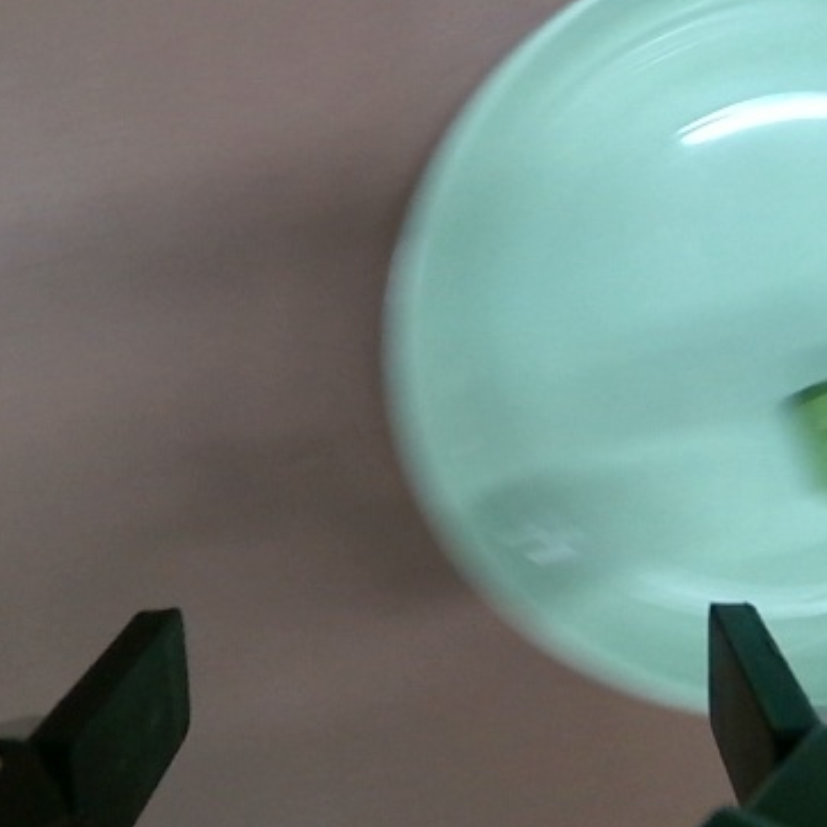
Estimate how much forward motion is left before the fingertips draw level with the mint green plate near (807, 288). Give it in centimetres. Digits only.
6.7
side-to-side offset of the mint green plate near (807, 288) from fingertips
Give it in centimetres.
right: 8.8
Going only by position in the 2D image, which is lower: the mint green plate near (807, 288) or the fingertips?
the fingertips
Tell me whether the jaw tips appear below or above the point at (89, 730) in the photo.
above
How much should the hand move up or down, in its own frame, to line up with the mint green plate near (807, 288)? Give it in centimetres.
up: 5.5
